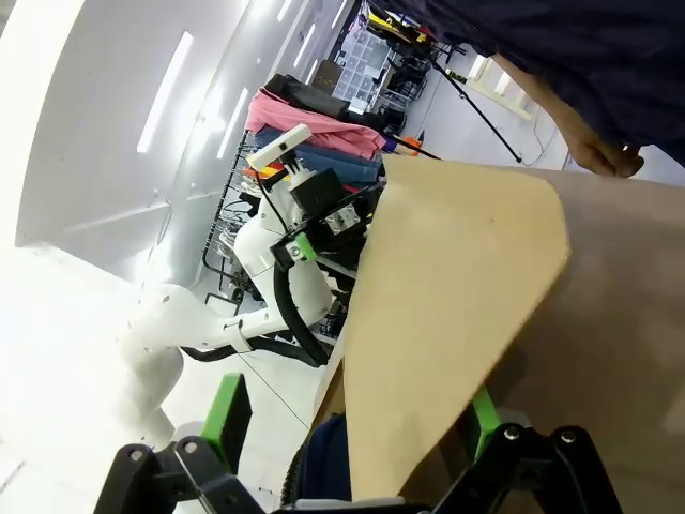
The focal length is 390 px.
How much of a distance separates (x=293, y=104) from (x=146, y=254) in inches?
110.67

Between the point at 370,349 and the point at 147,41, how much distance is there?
2926mm

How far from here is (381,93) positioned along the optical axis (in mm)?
5792

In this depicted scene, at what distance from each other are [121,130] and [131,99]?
24.6 centimetres

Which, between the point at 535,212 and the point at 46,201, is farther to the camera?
the point at 46,201

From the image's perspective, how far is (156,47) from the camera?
235.3cm

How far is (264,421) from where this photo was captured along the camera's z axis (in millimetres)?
1646

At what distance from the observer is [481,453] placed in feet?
0.296

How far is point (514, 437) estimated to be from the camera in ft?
0.308

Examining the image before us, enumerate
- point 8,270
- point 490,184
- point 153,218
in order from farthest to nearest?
point 153,218, point 8,270, point 490,184

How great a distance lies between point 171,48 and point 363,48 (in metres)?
3.908

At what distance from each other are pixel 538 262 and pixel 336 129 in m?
1.823

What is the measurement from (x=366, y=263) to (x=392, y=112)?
6.133m

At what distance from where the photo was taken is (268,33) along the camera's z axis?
4571 mm

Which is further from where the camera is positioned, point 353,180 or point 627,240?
point 353,180

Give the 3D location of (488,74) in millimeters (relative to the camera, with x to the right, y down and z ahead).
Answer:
(922, -1221, 2138)

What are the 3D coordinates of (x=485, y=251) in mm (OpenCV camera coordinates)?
(58, -6, 153)

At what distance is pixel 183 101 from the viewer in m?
3.266

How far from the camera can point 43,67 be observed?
1.409 m

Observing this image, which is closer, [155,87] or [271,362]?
[271,362]

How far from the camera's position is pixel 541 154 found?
1.759m

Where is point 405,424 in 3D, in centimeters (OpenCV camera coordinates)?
(2.7, 6.9, 15.7)

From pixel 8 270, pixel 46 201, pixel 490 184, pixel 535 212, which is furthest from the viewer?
pixel 46 201
